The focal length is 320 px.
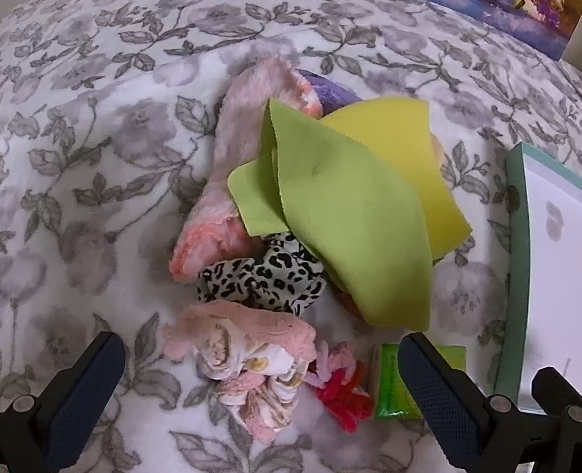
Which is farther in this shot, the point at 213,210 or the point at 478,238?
the point at 478,238

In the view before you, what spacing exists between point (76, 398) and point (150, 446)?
0.139m

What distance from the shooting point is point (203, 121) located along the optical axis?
0.825 feet

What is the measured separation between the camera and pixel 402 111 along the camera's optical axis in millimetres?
169

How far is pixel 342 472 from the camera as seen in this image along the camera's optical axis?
167 mm

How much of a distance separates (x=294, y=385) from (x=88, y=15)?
20.43 inches

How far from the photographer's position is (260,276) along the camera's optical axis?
166 millimetres

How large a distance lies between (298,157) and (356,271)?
64mm

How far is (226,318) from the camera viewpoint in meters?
0.136

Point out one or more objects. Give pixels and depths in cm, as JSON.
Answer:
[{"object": "green cloth", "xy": [345, 218], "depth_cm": 15.6}, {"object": "green tissue pack", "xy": [393, 386], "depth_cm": 16.8}, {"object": "leopard-print scrunchie", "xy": [261, 276], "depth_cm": 16.6}, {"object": "floral blanket", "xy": [13, 207], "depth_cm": 20.9}, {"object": "fuzzy pink sock", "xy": [240, 155], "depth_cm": 20.0}, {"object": "yellow sponge", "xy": [408, 155], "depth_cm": 16.5}]

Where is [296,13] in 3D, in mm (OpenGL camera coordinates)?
(14, 266, -322)

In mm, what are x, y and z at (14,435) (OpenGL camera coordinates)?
(-61, -45, -42)

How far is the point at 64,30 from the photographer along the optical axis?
1.001 ft

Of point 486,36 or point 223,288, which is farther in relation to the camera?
point 486,36

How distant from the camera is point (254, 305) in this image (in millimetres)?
166

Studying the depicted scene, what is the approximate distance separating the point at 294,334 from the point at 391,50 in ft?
1.053

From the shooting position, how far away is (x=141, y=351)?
0.185 metres
